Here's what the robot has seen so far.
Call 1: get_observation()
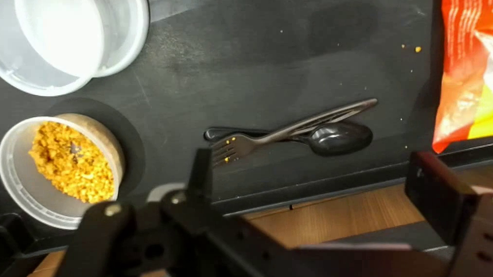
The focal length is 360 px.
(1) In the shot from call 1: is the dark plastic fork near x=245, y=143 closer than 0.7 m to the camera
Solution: Yes.
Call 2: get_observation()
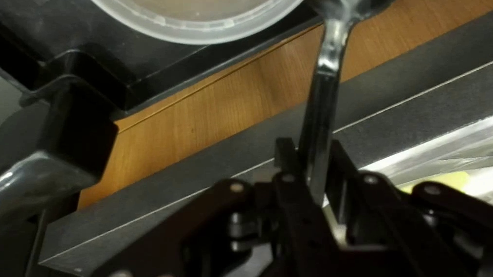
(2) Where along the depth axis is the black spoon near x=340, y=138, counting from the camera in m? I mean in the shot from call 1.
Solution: Around 0.33 m.
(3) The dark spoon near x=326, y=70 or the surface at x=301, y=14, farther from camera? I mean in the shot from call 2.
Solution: The surface at x=301, y=14.
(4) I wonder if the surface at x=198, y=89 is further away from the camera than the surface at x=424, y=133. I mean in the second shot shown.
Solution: Yes.
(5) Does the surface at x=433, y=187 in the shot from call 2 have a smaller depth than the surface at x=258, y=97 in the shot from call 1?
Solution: Yes.
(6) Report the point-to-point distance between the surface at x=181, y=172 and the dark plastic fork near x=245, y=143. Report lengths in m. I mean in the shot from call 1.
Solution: Around 0.08 m.
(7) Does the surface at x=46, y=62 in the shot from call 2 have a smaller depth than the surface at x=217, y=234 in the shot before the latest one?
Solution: No.
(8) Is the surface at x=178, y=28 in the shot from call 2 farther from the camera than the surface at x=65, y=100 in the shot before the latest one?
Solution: No.
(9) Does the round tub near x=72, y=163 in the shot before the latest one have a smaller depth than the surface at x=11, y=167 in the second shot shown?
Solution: No.
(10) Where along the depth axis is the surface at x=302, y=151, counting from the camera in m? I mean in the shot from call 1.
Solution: Around 0.34 m.
